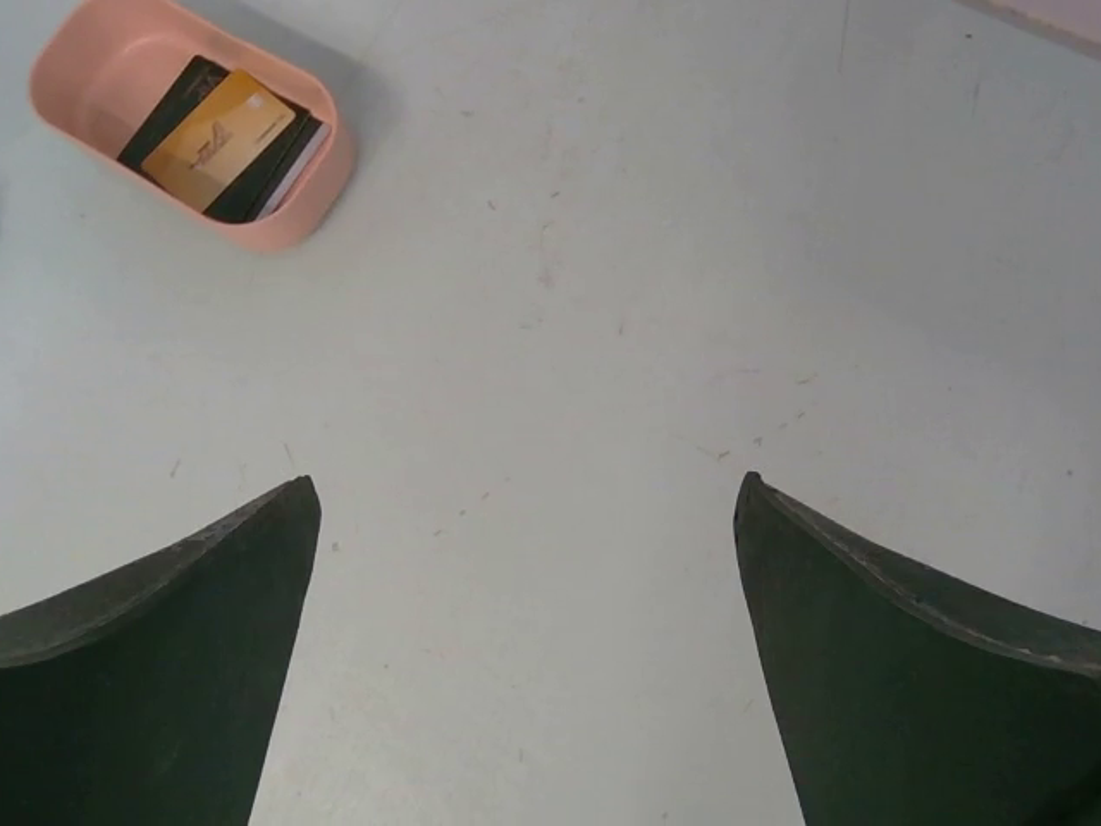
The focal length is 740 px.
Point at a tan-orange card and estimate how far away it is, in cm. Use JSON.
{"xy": [238, 119], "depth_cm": 44.6}
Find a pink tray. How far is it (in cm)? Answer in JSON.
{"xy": [121, 47], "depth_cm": 45.9}
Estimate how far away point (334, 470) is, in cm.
40.8
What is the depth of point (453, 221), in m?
0.43
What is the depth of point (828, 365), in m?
0.40
